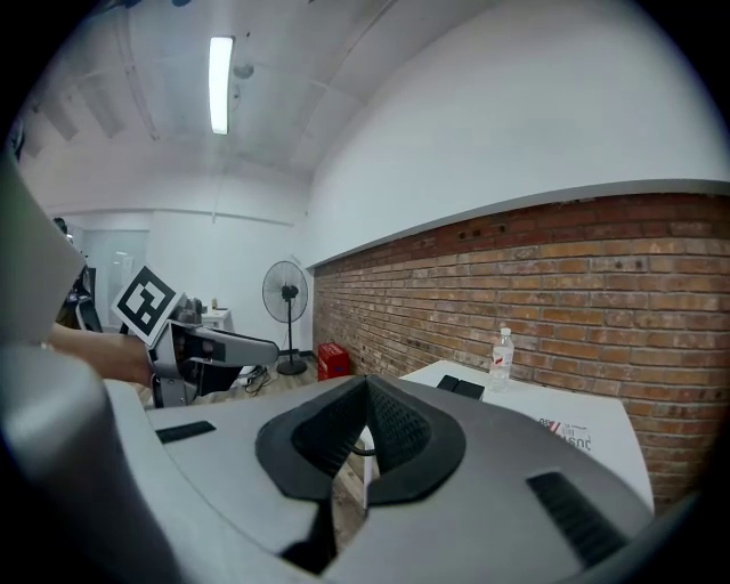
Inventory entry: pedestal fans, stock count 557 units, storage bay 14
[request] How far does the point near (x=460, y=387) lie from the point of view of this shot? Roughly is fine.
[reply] roughly 0.4m
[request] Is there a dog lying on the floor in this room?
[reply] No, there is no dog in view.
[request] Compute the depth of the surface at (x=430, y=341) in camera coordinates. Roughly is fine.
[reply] roughly 0.9m
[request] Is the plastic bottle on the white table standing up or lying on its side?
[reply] standing upright
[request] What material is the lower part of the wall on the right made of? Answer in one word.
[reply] Brick
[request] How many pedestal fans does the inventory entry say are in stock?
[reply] 557 units
